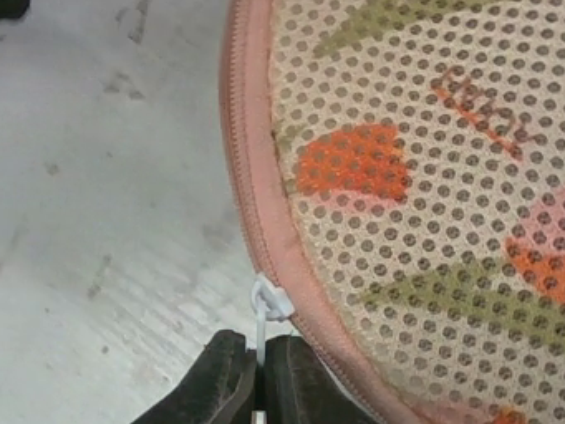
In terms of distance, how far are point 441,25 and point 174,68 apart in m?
0.101

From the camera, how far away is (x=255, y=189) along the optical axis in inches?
5.34

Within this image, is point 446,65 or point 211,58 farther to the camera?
point 211,58

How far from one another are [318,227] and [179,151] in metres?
0.087

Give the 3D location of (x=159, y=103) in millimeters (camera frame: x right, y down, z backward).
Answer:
(-36, -32, -215)

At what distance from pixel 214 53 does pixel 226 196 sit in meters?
0.043

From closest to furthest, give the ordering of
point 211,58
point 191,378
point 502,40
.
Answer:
point 191,378 < point 502,40 < point 211,58

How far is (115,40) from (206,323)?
3.64 inches

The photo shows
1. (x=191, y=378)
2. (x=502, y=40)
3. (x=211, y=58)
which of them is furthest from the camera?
(x=211, y=58)

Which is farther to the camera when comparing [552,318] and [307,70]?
[307,70]

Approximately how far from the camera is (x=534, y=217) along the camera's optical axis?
0.404 ft

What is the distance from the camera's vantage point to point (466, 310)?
12.4cm

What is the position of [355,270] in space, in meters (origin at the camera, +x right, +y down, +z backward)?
(0.013, 0.011, -0.129)

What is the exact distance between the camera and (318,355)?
127 mm

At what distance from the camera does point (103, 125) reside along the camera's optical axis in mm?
220

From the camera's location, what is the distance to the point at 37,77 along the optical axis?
230 mm

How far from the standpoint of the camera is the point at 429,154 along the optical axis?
0.132 meters

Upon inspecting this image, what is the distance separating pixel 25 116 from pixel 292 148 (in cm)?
12.5

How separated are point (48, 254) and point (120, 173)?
33 millimetres

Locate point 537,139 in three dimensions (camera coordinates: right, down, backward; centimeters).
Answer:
(4.5, -1.3, -12.8)

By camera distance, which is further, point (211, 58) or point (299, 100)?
point (211, 58)

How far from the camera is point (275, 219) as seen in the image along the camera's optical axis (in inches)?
5.24

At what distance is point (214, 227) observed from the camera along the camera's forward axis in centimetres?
20.2
